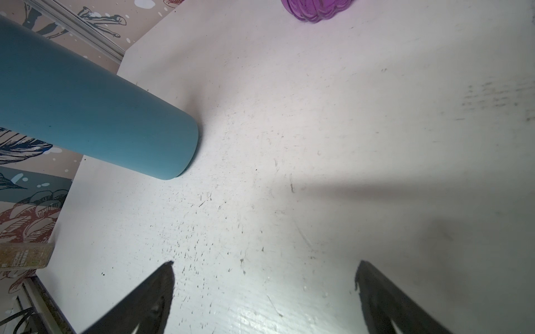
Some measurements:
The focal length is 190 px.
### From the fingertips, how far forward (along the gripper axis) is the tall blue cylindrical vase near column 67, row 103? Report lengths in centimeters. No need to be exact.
Counting only the direction the gripper points, the tall blue cylindrical vase near column 67, row 103 is ahead of the jaw tips by 11 centimeters.

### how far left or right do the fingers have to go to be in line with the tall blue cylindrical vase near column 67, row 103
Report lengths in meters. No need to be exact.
To line the gripper up with the tall blue cylindrical vase near column 67, row 103, it needs to move 0.17 meters left.

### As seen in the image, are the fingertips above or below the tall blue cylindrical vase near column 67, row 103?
The fingertips appear below the tall blue cylindrical vase near column 67, row 103 in the image.

